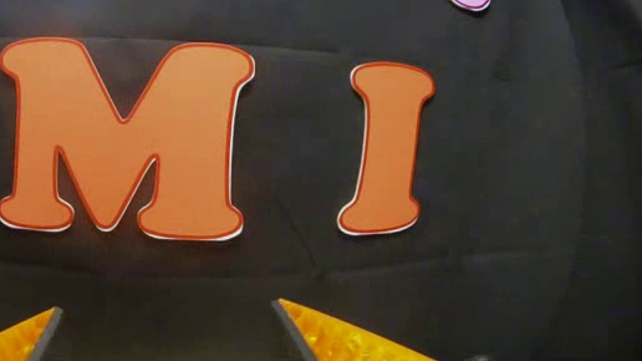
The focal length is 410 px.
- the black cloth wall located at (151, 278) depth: 21.5 inches
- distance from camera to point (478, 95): 29.1 inches
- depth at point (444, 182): 28.2 inches
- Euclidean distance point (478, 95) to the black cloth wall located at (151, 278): 27.2 inches
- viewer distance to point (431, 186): 27.7 inches
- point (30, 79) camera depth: 16.8 inches
